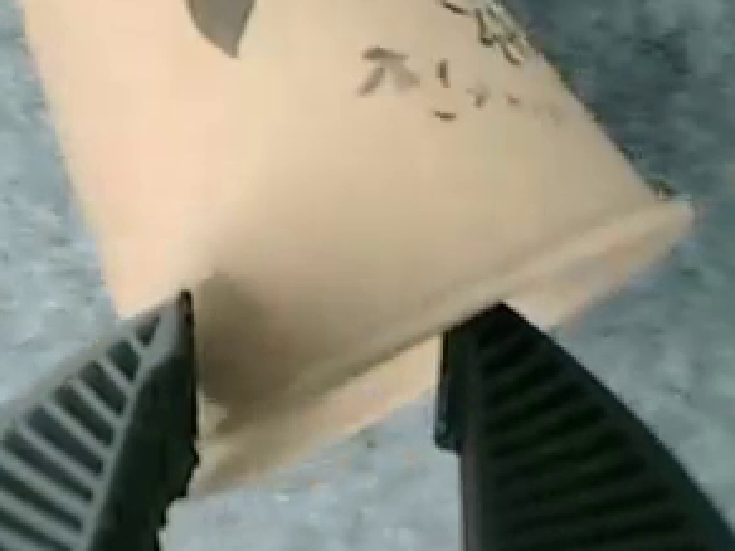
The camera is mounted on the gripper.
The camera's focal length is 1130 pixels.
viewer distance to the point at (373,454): 20.3 centimetres.
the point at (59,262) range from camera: 20.0 centimetres.
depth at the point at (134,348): 11.7 centimetres.
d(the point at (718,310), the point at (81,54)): 11.3 centimetres.
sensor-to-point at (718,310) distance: 19.6 centimetres.
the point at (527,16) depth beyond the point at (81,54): 3.6 centimetres.
